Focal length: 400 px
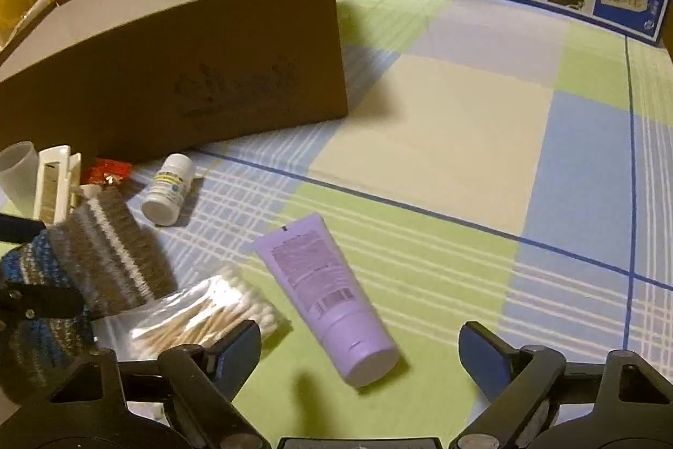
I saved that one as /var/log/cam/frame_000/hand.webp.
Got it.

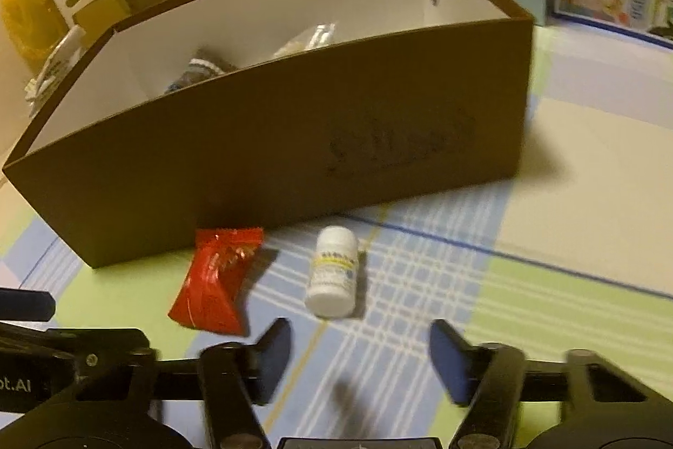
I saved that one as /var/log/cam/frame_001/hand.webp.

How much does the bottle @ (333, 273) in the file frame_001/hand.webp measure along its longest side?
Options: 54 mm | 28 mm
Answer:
54 mm
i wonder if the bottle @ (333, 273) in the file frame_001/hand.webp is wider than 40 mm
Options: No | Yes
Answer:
No
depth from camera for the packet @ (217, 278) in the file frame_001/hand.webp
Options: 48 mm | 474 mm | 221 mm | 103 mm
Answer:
221 mm
